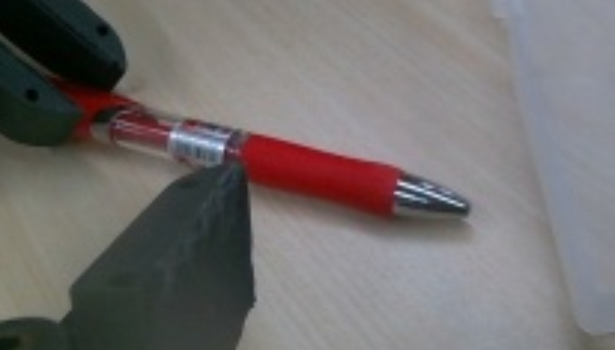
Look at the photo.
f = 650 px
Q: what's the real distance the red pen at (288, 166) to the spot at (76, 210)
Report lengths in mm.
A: Estimated: 56 mm.
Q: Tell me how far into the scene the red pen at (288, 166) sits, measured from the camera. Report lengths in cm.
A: The depth is 15.1 cm.
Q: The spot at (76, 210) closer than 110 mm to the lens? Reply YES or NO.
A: NO
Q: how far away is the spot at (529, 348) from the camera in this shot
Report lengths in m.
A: The camera is 0.124 m from the spot at (529, 348).
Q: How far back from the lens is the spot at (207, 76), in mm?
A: That's 187 mm.
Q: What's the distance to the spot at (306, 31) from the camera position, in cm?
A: I'd estimate 19.0 cm.
